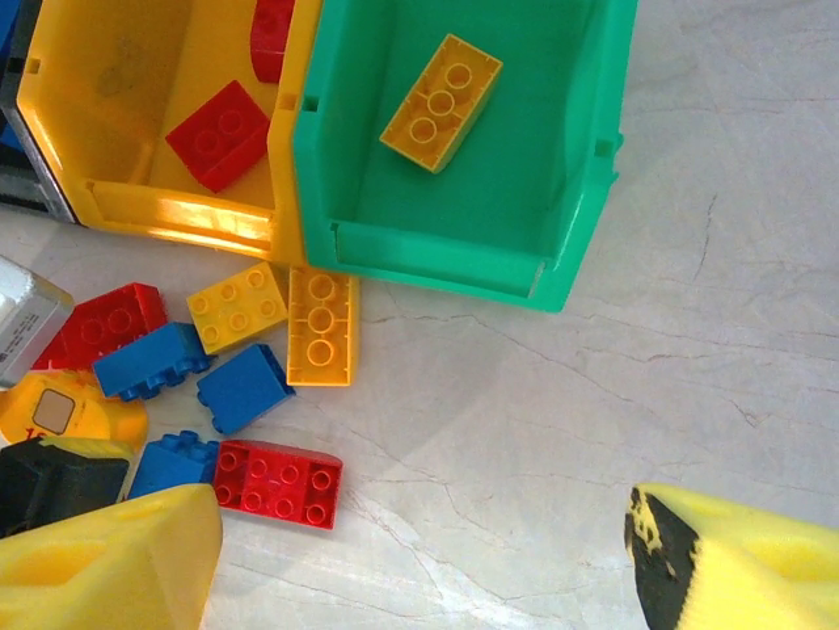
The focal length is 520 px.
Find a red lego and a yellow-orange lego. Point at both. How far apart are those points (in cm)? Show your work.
Red lego: at (269, 479), depth ≈ 25.1 cm
Yellow-orange lego: at (443, 104), depth ≈ 25.4 cm
Gap across the image ≈ 20.3 cm
Depth gap = 25.4 − 25.1 = 0.3 cm
Straight-line distance = √(gap across the image² + depth gap²) = √(20.3² + 0.3²) = 20.3 cm
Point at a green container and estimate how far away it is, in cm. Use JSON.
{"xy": [500, 226], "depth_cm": 26.5}
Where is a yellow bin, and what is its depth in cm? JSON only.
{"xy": [118, 72], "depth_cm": 25.1}
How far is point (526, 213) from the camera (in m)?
0.264
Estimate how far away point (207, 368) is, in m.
0.272
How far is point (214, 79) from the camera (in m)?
0.288
